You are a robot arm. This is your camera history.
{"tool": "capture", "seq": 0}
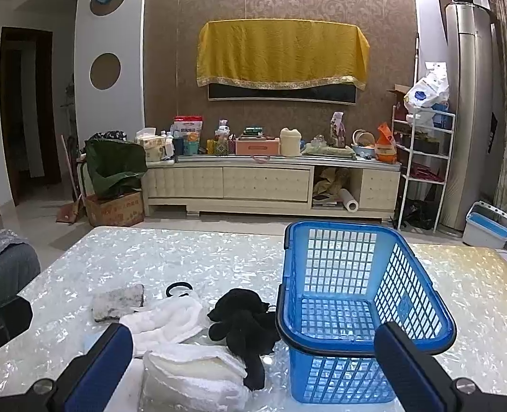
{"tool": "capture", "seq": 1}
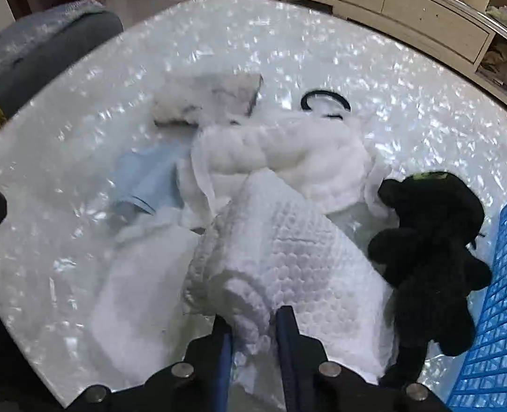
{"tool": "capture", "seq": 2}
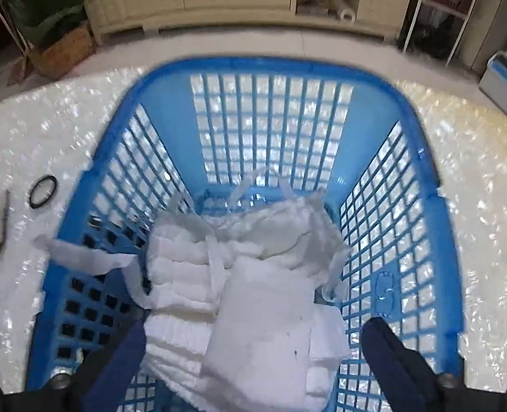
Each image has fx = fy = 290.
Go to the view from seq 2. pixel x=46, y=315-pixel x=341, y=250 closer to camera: Pixel x=46, y=315
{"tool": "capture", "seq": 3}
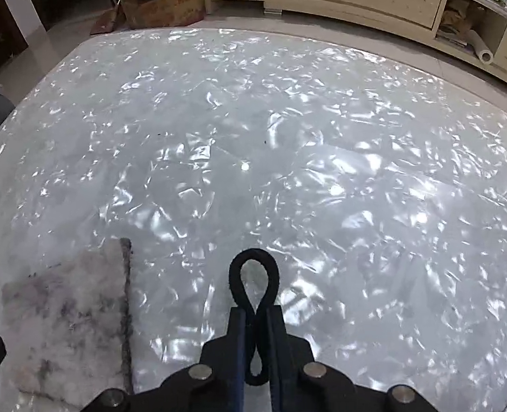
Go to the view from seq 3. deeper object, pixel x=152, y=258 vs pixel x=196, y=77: Pixel x=196, y=77
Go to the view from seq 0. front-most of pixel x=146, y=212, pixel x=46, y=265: Pixel x=46, y=265
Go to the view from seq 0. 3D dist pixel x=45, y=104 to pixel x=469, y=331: 4.22 meters
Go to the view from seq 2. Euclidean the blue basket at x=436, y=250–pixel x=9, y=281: 0.38 meters
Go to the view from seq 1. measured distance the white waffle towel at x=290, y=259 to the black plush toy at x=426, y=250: 0.09 meters
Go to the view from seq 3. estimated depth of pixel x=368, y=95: 0.20 meters
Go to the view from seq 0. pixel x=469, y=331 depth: 0.35 meters
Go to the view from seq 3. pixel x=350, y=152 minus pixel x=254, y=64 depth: -0.06 meters
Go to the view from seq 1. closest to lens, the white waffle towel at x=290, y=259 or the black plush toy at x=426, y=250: The white waffle towel
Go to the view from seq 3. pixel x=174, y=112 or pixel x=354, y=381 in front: Pixel x=354, y=381
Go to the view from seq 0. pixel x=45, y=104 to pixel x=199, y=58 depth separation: 1.02 meters
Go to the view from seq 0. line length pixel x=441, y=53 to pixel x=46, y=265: 3.02 meters
